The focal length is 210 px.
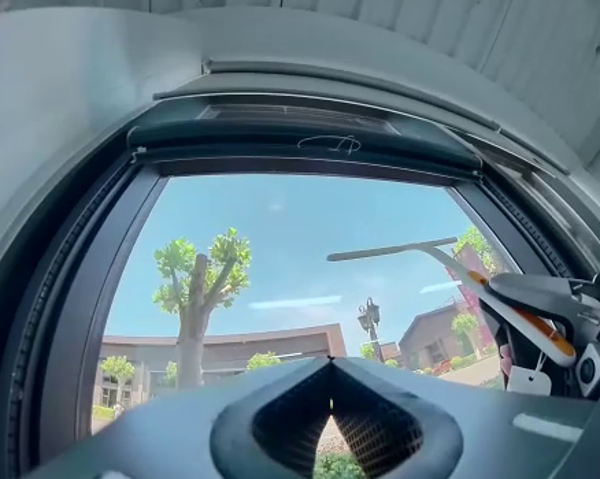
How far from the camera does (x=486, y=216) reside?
38.5cm

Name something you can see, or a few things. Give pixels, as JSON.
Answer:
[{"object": "squeegee blade", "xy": [393, 249]}]

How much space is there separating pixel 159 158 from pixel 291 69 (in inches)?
30.33

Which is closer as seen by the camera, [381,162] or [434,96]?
[381,162]

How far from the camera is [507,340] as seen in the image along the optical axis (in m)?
0.11

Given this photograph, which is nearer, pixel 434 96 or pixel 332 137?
pixel 332 137

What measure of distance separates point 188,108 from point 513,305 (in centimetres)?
88.8

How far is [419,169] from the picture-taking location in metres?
0.38

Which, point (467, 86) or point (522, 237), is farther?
point (467, 86)

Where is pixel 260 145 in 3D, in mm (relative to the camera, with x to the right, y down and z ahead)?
(-69, -160, 344)

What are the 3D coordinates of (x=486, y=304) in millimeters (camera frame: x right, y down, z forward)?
(164, 56, 133)

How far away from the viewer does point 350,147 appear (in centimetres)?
35.8

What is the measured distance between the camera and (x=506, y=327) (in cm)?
11.3

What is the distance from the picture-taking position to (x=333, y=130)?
0.35 metres

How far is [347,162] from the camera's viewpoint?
0.36 metres

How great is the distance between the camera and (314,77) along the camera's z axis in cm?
78.7

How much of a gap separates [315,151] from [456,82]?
4.129ft

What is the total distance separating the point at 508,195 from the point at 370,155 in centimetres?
37.0
